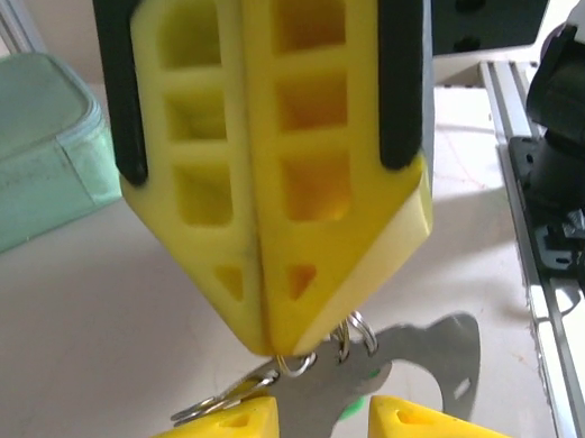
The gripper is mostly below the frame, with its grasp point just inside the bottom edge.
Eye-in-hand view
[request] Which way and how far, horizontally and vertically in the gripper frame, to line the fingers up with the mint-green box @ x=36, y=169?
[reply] left 255 mm, down 29 mm
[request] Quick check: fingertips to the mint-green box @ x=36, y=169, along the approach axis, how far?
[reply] 318 mm
